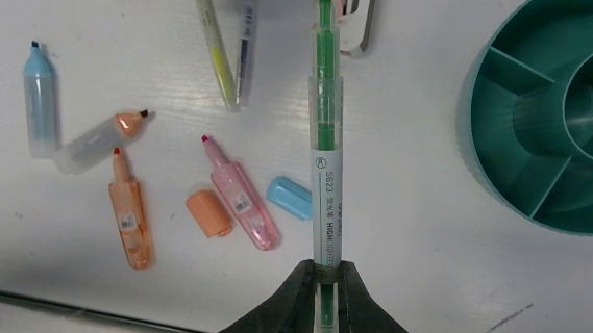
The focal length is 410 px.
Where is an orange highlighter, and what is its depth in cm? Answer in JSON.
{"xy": [130, 211], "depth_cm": 37.0}
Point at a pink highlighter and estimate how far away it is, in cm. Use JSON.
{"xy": [238, 190], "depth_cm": 35.2}
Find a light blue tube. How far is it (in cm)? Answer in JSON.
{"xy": [41, 97], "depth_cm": 36.5}
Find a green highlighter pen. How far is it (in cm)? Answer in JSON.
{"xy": [325, 171], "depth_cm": 12.1}
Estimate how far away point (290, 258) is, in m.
0.370
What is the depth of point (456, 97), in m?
0.327
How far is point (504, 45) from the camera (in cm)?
27.2
